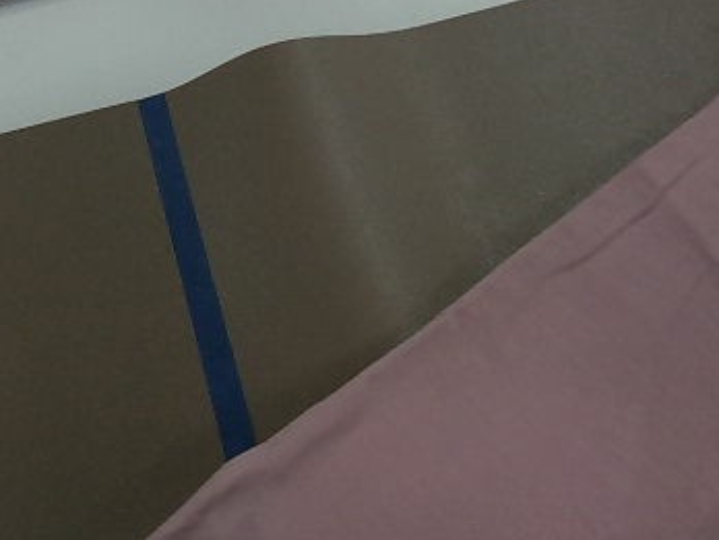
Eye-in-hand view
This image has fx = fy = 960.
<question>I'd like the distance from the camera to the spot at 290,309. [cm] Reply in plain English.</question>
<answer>The distance between the lens and the spot at 290,309 is 30.4 centimetres.</answer>
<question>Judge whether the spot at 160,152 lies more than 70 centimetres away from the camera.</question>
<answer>No.</answer>
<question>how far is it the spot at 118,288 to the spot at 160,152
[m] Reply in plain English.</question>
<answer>The direct distance between the spot at 118,288 and the spot at 160,152 works out to 0.053 metres.</answer>
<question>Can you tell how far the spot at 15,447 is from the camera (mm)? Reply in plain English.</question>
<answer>The camera is separated from the spot at 15,447 by 284 millimetres.</answer>
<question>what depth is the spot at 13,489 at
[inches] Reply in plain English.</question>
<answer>Along the camera's viewing axis, the spot at 13,489 is 11.0 inches out.</answer>
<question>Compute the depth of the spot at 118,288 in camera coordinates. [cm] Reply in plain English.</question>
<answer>The range from the camera to the spot at 118,288 is 30.6 centimetres.</answer>
